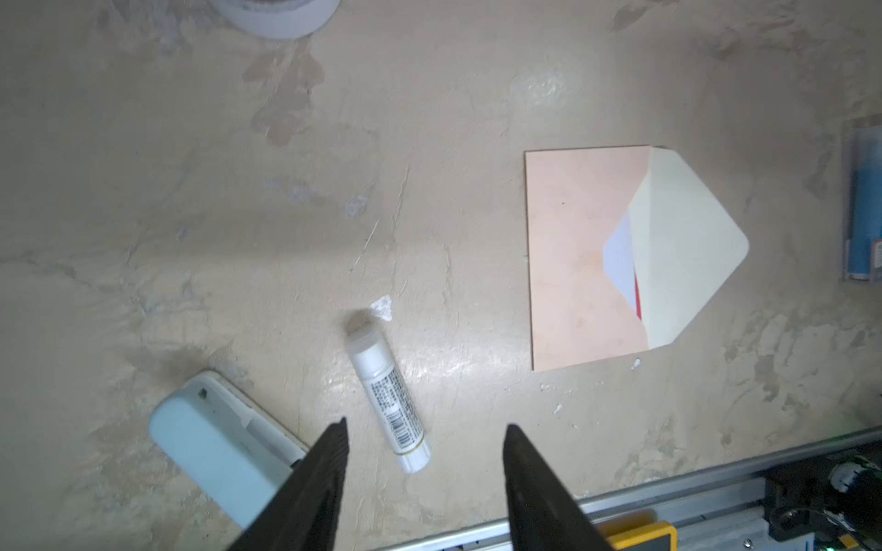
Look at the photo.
will need to grip the glue stick, how wide is it
Give it in cm.

2.3

How long would the glue stick be if I held it up to a ruler (cm)?

9.9

Which sits in front relative to the camera, the letter or the glue stick?

glue stick

